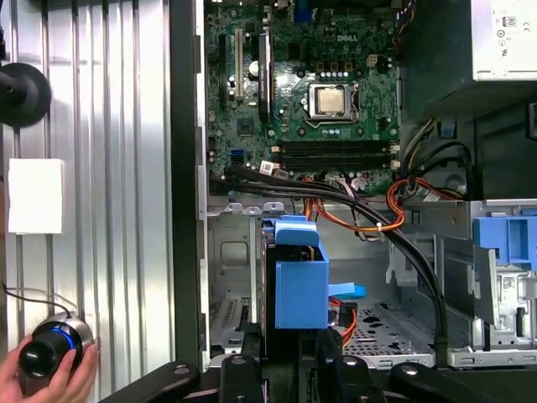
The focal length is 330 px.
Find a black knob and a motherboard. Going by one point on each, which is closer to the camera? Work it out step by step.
Black knob: pixel (42, 356), depth ≈ 38.7 cm
Motherboard: pixel (303, 81), depth ≈ 42.5 cm
Compare the depths: 38.7 < 42.5
Closer to the camera: black knob
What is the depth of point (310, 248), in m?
0.13
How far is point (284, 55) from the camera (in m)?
0.42
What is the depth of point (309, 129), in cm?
42.6
